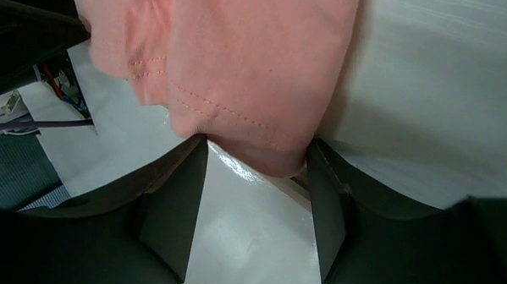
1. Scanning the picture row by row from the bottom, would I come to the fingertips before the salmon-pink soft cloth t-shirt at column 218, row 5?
Yes.
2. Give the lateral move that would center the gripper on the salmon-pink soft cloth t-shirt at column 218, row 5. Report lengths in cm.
Left by 1.5 centimeters.
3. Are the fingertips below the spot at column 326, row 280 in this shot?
No.
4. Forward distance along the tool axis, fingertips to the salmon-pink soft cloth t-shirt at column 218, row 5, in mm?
35 millimeters.
